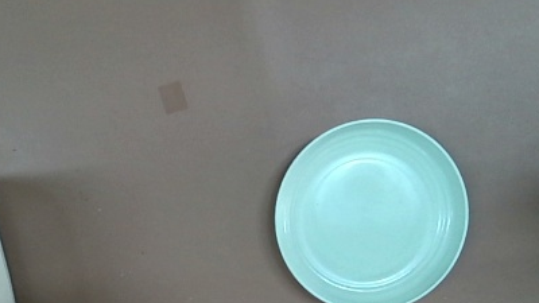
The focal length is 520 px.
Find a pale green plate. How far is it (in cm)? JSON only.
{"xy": [373, 198], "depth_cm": 54.6}
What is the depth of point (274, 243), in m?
0.558
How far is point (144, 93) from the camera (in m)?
0.543
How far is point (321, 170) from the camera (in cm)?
54.0
